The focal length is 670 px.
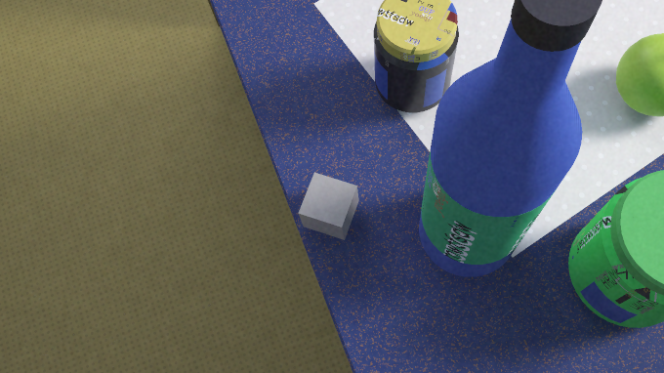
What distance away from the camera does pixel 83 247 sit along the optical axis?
3.900 feet

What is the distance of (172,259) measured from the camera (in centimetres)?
116.9

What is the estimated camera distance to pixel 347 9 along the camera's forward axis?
60.2 centimetres

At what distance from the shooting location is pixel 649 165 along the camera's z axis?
1.739 ft

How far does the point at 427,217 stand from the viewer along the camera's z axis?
45.5 cm

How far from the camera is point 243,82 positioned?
0.58 m

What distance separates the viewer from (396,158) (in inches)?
21.59

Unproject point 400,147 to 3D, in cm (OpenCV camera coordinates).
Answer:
(5.7, -3.2, 55.2)

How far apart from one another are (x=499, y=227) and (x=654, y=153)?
22.2cm

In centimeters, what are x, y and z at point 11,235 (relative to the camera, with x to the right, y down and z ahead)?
(-57.1, 8.8, 120.7)

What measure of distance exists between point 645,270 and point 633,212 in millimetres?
36

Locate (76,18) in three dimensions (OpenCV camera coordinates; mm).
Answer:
(-515, -340, 1361)

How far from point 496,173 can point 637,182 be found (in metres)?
0.14

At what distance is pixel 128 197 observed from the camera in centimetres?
121.5

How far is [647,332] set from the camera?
486 millimetres

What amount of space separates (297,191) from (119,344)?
71.2 centimetres
